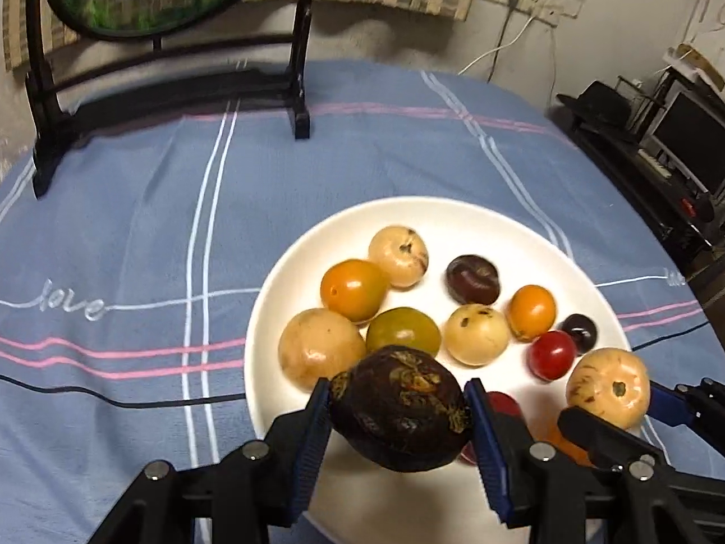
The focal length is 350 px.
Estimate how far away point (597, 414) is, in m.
0.130
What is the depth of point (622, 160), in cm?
88.2
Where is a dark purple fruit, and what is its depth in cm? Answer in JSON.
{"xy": [580, 327], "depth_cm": 22.2}
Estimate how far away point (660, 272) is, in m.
0.325
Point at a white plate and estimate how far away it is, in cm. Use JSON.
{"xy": [424, 526], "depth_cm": 14.5}
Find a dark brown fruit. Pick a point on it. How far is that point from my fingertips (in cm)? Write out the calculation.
Where the fingertips would meet: at (397, 387), depth ≈ 13.1 cm
Dark brown fruit: at (399, 407), depth ≈ 9.7 cm
Ahead = object depth - fingertip depth = 9.7 - 13.1 = -3.4 cm
Right of the fingertips ≈ 0.1 cm
Down from the fingertips ≈ -0.2 cm
Total distance = sqrt(ahead^2 + right^2 + down^2) = sqrt((-3.4)^2 + 0.1^2 + (-0.2)^2) = 3.4 cm
